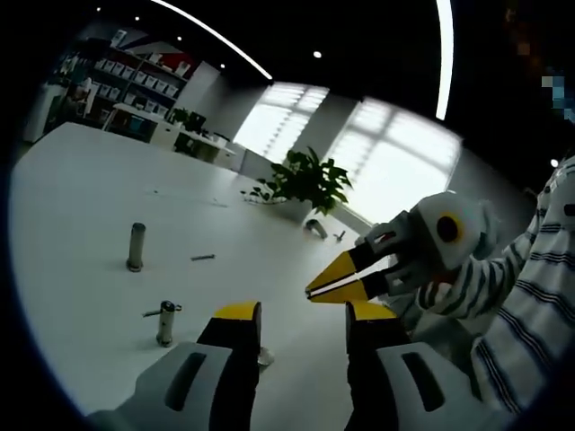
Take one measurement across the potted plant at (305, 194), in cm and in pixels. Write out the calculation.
True size ≈ 36.7 cm
Endpoints: (276, 163), (322, 213)
Size in the image = √((322 - 276)² + (213 - 163)²) = 68 px
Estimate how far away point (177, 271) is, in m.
0.232
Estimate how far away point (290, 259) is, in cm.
50.2
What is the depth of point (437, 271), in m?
0.153
